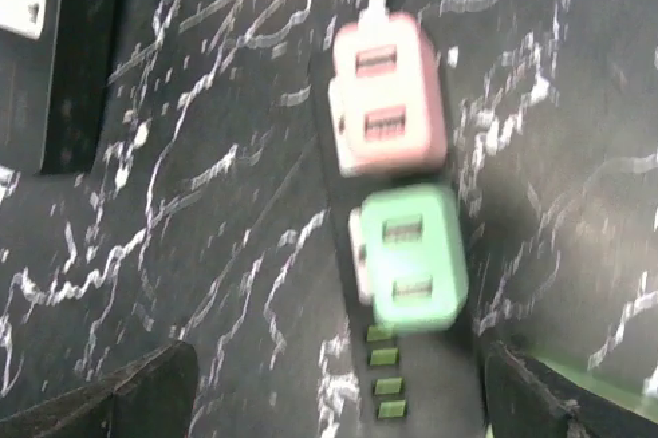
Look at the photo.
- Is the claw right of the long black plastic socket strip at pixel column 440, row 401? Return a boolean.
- false
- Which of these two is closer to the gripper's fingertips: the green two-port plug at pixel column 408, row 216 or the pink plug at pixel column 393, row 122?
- the green two-port plug
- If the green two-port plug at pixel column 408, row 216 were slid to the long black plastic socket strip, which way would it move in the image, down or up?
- down
